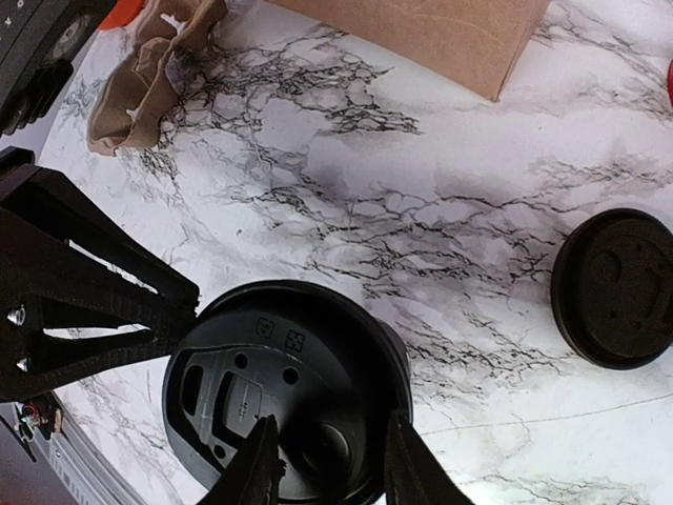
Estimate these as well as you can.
If the photo were flipped vertically, which side would the black lid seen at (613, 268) be on, right or left?
right
To pass between the black lid and the marble without going around either, which side of the black lid should the fingers skim past, right or left?
left
Is it correct to say that the marble sits farther from the camera than the black lid?
yes
If a scanner read this picture from top to bottom, which of the marble or the black lid would get scanned first?
the marble
